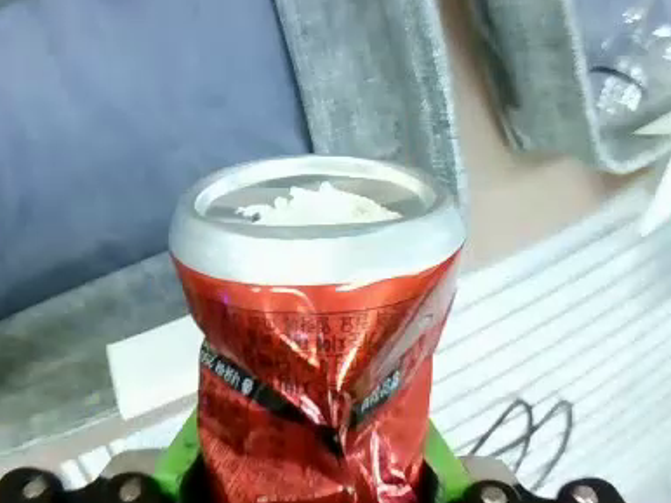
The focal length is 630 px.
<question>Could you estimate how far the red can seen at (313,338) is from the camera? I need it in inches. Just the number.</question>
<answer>3.8</answer>
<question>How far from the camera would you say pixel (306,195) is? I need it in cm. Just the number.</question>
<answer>11.4</answer>
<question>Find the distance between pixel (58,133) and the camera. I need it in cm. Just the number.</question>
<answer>30.6</answer>
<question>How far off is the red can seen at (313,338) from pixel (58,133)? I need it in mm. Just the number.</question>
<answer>264</answer>
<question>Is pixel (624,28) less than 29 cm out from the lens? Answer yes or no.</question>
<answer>No</answer>
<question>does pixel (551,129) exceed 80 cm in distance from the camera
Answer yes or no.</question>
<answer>No</answer>
